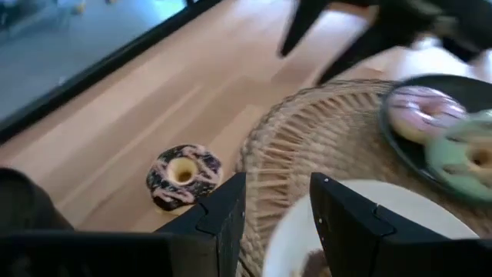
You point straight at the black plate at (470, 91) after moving twenty-eight centimetres right and one centimetre up.
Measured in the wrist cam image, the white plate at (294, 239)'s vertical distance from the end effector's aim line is eleven centimetres down.
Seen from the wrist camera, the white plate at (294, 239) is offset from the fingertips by three centimetres right.
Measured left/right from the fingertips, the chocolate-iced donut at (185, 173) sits eight centimetres left.
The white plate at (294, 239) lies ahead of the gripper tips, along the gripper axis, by nine centimetres.
